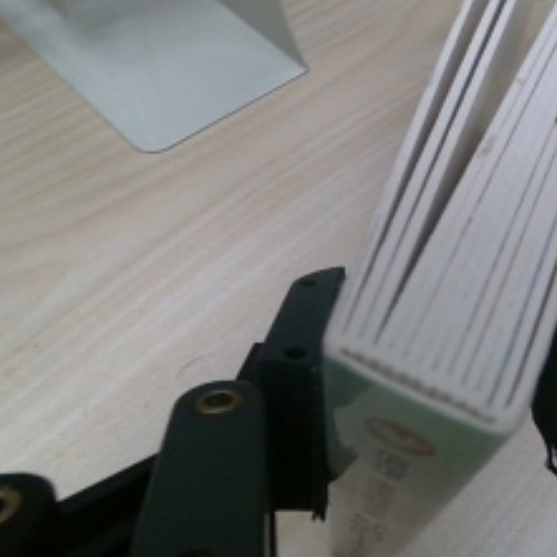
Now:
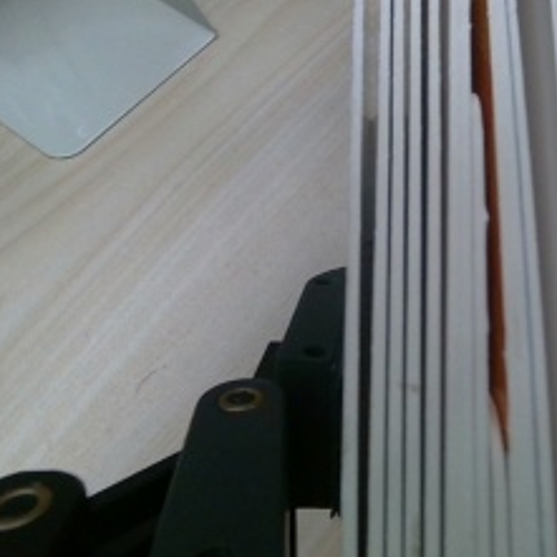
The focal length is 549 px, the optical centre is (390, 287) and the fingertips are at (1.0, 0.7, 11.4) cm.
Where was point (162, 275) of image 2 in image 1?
[222, 270]
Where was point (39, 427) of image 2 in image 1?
[79, 391]
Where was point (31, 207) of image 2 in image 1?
[111, 190]
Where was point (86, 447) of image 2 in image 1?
[121, 419]
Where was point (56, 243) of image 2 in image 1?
[128, 225]
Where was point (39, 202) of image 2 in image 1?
[119, 187]
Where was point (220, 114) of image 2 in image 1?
[299, 137]
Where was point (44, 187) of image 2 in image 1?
[126, 175]
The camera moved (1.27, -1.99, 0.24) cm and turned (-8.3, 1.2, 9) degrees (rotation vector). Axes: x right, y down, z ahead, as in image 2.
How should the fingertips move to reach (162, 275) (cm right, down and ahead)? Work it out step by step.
In image 1: (222, 270)
Lens distortion: small
Without the rotation = (222, 270) rotated by (8.3, -1.2, -9) degrees = (200, 218)
Disparity in y = 218 − 275 = -57 px
Pixels from centre = 218 − 287 = -69 px
Depth = (focal length × move down − pixels from centre × move ahead) ÷ disparity = (549 × (-1.99) − (-69) × 0.24) ÷ (-57) = (-1092.51 − (-16.56)) ÷ (-57) = -1075.95 ÷ (-57) = 18.9 cm
Right of the camera = (x − centre x) × depth ÷ focal length = (162 − 390) × 18.9 ÷ 549 = -7.8 cm
Down from the camera = (y − centre y) × depth ÷ focal length = (275 − 287) × 18.9 ÷ 549 = -0.4 cm
Offset = (right, down, depth) − fingertips = (-7.8, -0.4, 18.9) − (1.0, 0.7, 11.4) = (-8.8, -1.1, 7.5) cm
Between the fingers? no
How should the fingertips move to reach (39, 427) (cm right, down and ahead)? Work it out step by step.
In image 1: (79, 391)
Lens distortion: small
Without the rotation = (79, 391) rotated by (8.3, -1.2, -9) degrees = (85, 359)
Disparity in y = 359 − 427 = -68 px
Pixels from centre = 359 − 287 = 72 px
Depth = (focal length × move down − pixels from centre × move ahead) ÷ disparity = (549 × (-1.99) − 72 × 0.24) ÷ (-68) = (-1092.51 − 17.28) ÷ (-68) = -1109.79 ÷ (-68) = 16.3 cm
Right of the camera ≈ -10.6 cm
Down from the camera ≈ 4.2 cm
Offset = (right, down, depth) − fingertips = (-10.6, 4.2, 16.3) − (1.0, 0.7, 11.4) = (-11.6, 3.5, 4.9) cm
Between the fingers? no
